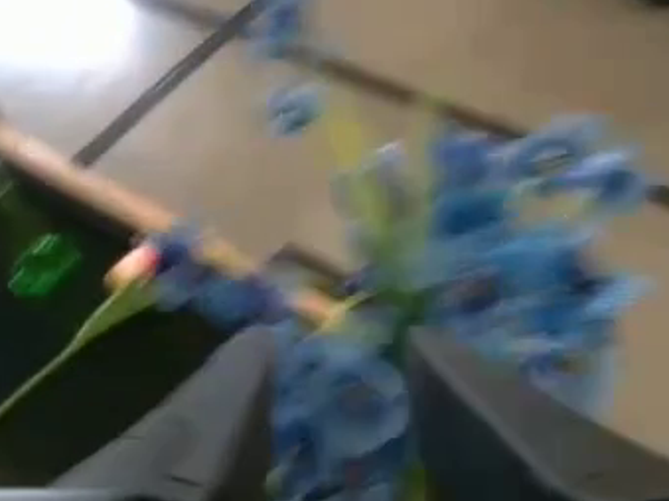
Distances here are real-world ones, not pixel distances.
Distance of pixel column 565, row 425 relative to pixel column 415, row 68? Approximately 2014mm.
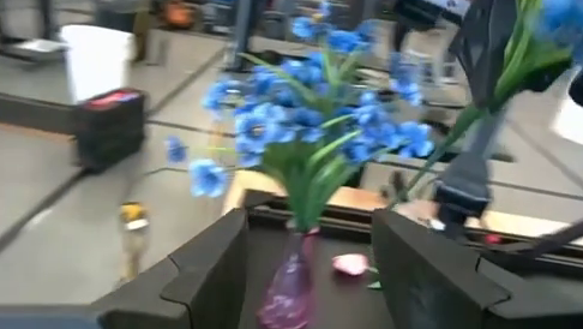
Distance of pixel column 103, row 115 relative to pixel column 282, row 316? Approximately 2023mm.
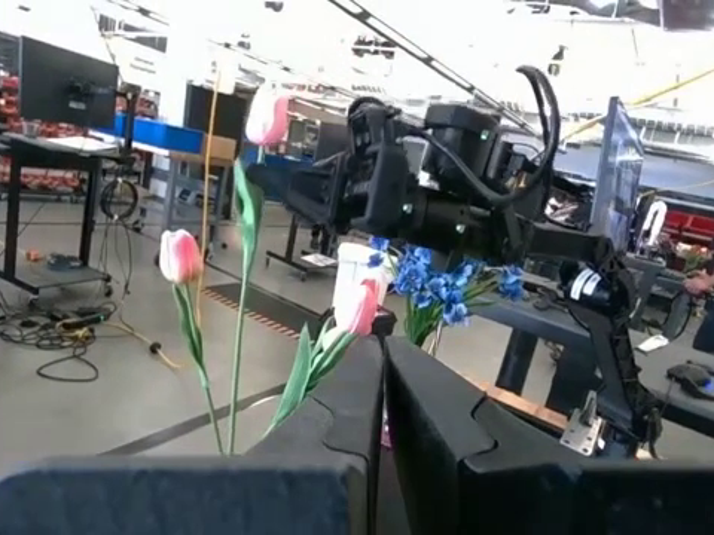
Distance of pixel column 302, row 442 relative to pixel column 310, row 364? Approximately 333mm.
